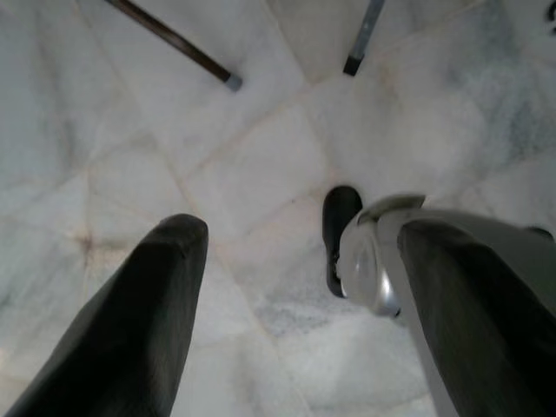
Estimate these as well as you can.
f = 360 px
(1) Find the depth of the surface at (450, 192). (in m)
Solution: around 0.601 m
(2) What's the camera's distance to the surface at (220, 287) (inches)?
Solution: around 25.7 in
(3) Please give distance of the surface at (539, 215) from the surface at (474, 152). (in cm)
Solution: around 15.5 cm
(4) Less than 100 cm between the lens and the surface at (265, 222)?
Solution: yes
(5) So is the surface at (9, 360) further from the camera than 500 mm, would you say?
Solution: yes
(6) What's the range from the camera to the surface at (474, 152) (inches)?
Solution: around 23.3 in
